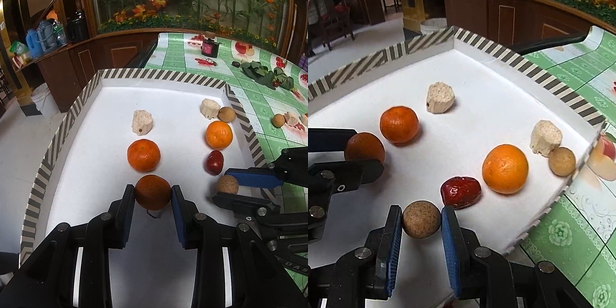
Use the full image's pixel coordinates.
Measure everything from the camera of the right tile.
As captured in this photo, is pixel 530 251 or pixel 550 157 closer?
pixel 530 251

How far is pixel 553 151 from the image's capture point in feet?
0.543

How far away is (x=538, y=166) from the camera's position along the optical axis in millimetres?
173

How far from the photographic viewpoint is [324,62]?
6.485 ft

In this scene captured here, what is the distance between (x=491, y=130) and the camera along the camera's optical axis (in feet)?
0.633

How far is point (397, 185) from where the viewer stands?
153 mm

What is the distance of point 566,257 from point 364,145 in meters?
0.169

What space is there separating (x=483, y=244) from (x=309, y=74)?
8.537ft

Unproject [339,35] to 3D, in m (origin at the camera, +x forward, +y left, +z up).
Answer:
(2.346, 1.687, 1.785)

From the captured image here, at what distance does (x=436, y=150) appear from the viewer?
0.573 ft

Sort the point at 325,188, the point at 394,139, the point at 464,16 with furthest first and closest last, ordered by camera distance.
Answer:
the point at 464,16 > the point at 394,139 > the point at 325,188

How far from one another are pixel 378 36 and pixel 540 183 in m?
2.949

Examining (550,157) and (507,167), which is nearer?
(507,167)

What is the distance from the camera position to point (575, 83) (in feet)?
0.903

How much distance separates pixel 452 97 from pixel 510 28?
132.1cm

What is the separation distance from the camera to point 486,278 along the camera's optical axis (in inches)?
2.55

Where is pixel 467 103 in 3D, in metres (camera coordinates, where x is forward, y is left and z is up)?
(0.212, -0.007, 0.051)
